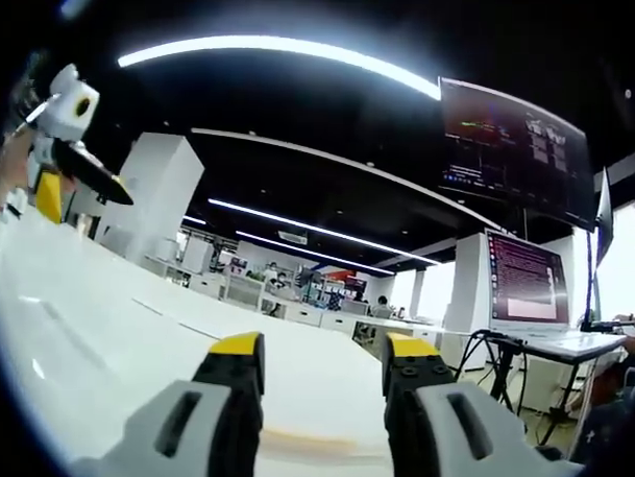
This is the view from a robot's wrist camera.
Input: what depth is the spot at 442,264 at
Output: 495.5 centimetres
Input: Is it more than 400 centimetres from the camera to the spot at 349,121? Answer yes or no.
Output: no
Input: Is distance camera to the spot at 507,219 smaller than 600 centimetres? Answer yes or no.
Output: yes
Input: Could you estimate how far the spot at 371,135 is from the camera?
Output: 231.7 centimetres
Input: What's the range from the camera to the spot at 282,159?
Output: 312.3 centimetres
